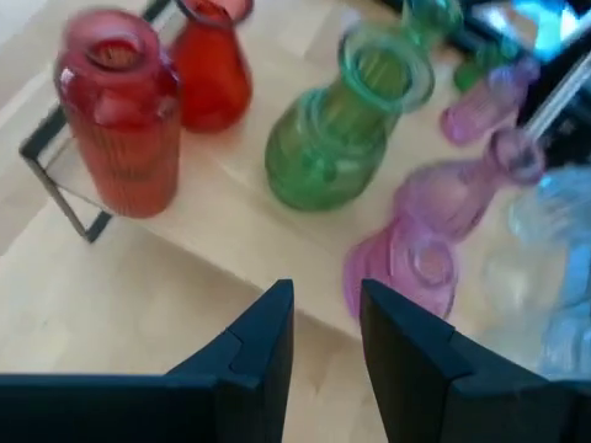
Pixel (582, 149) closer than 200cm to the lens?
Yes.
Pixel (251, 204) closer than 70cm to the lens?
Yes.
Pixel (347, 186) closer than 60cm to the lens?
Yes.
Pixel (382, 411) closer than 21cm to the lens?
Yes.
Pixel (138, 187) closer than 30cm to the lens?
Yes.
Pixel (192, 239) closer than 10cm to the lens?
No.
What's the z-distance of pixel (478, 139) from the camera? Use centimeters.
56.2cm.
